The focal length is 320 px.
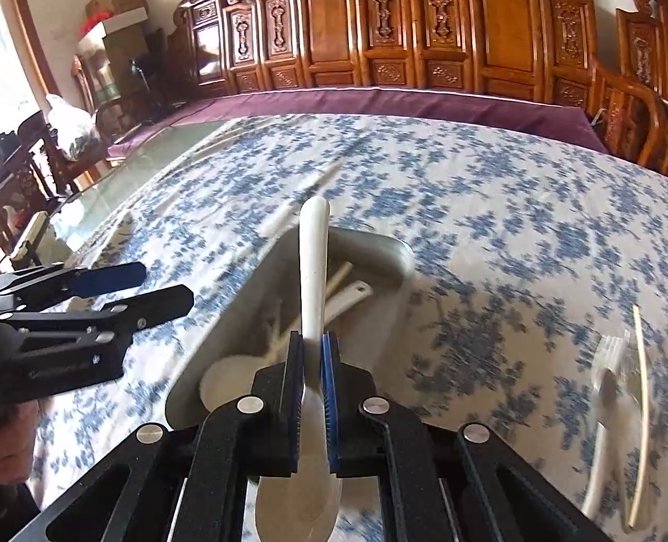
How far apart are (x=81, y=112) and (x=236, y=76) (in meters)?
0.966

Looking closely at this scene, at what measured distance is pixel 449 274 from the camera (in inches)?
11.70

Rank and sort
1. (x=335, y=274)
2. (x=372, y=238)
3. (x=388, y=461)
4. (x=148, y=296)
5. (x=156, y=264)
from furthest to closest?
(x=156, y=264)
(x=335, y=274)
(x=372, y=238)
(x=148, y=296)
(x=388, y=461)

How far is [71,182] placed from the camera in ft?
3.636

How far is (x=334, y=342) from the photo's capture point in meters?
0.115

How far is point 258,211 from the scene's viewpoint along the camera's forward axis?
0.417m

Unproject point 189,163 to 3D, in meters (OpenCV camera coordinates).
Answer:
(-0.290, -0.218, 0.582)

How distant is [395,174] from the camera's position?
0.427 meters

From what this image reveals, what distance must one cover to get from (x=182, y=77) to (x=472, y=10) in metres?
1.545

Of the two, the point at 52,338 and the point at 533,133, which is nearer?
the point at 52,338

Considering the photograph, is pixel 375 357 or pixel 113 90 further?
pixel 113 90

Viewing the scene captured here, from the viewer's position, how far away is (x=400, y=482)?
0.181 ft

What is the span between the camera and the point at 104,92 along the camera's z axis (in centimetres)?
129.8

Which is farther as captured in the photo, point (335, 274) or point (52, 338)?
point (335, 274)

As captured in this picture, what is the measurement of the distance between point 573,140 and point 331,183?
2.434 feet

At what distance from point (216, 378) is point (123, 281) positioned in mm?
98

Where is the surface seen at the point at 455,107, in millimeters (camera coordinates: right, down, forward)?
(378, -494, 849)

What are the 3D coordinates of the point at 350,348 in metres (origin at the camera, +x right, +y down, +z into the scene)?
(0.014, 0.064, 0.260)

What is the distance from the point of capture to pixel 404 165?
441 millimetres

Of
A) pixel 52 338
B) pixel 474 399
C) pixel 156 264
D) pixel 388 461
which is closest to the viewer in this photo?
pixel 388 461

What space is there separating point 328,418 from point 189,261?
341 mm

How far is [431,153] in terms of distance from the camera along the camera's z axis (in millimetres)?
456

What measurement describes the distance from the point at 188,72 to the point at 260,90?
0.546m
